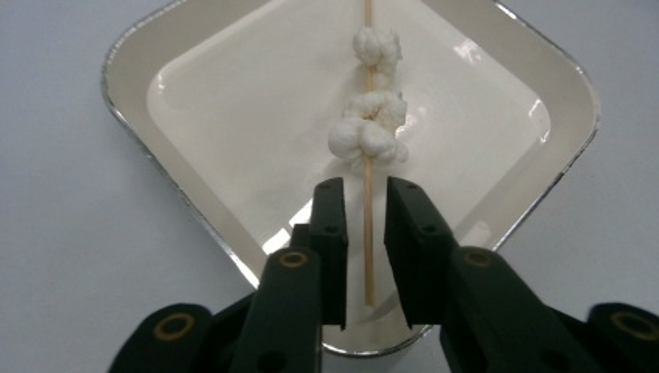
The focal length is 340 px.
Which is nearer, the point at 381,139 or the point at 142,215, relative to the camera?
the point at 381,139

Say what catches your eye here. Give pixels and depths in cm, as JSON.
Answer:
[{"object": "white tray", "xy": [140, 94], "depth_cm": 13.3}, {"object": "thin wooden skewer", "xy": [369, 257], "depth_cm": 10.2}]

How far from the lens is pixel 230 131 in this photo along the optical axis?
0.13 metres

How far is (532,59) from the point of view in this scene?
146mm

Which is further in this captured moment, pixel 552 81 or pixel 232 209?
pixel 552 81

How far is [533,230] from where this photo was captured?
131 millimetres

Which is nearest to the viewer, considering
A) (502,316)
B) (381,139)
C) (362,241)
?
(502,316)

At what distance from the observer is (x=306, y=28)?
0.506 ft

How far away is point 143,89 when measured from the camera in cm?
13.5

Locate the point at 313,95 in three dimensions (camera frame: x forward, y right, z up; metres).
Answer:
(0.142, -0.007, 0.038)

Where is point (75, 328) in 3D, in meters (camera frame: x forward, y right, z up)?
(0.108, -0.082, -0.046)

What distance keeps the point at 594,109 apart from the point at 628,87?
0.166 feet

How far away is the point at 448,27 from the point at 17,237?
7.69 inches

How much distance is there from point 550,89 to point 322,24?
4.15 inches

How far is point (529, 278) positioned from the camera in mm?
125

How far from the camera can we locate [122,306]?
11.1cm

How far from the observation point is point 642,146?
0.486 ft

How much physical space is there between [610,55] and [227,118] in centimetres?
18.6
